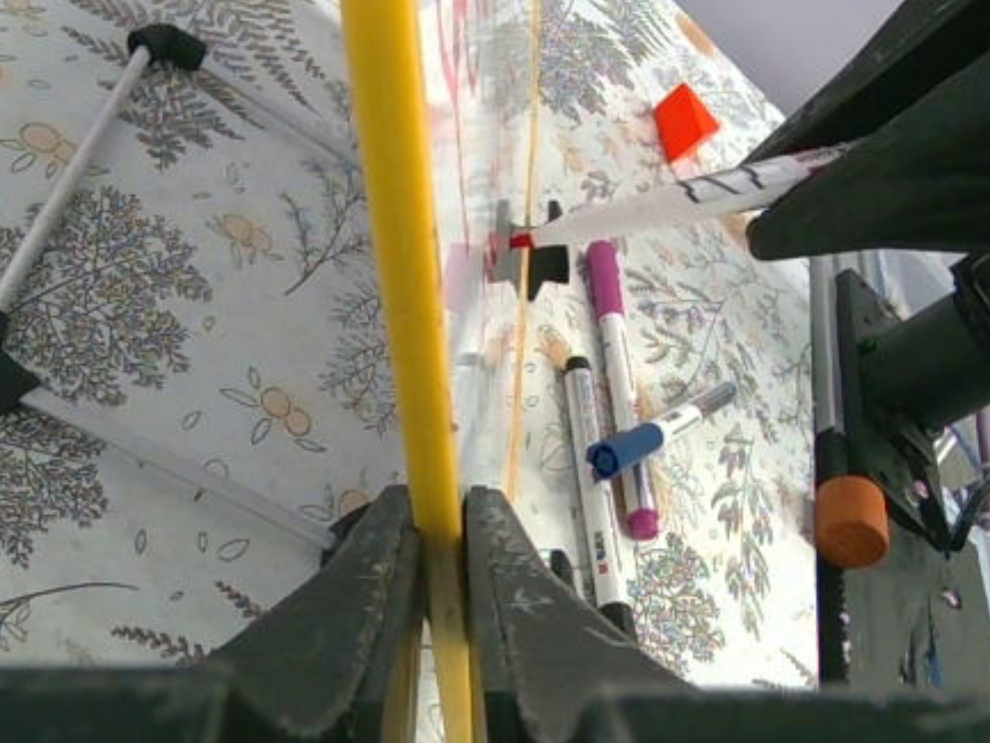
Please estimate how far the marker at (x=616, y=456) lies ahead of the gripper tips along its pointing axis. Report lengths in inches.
4.5
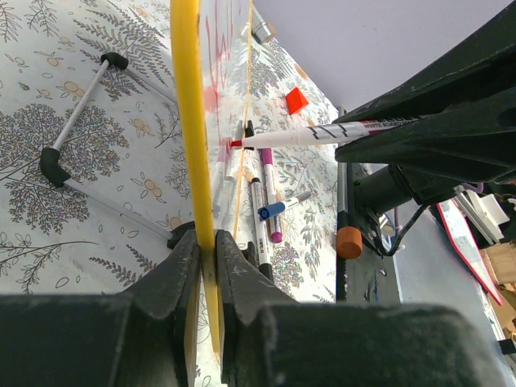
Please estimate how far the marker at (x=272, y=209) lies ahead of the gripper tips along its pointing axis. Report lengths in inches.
5.0
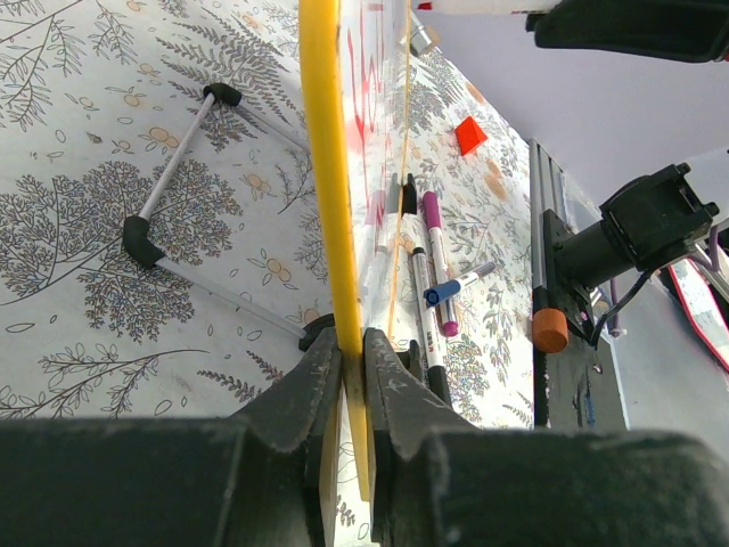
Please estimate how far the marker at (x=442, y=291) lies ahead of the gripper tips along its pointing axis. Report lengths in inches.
5.2
